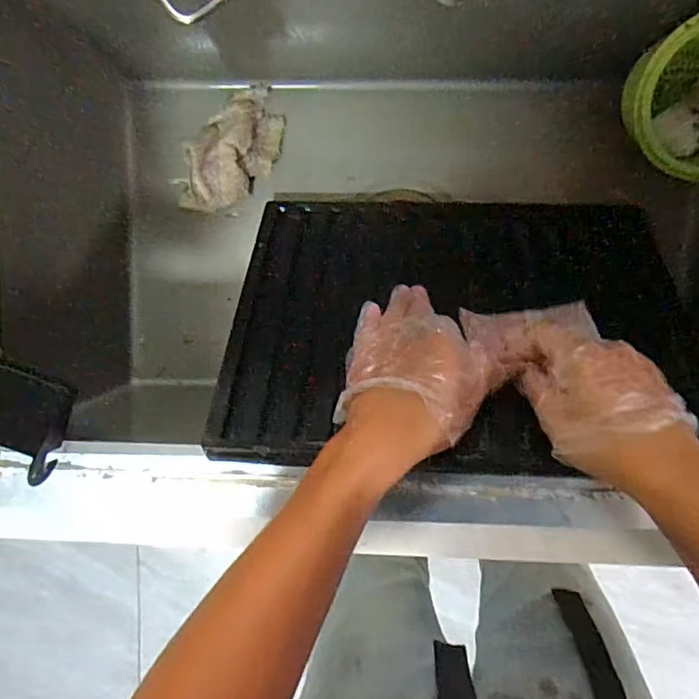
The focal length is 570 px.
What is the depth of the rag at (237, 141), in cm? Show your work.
Endpoints: (183, 208), (278, 114)
Real size ≈ 14.1 cm
Size in pixels = √((278 − 183)² + (208 − 114)²) = 134 px
Distance = focal length × real size / size in pixels = 570 × 14.1 / 134 = 60.0 cm
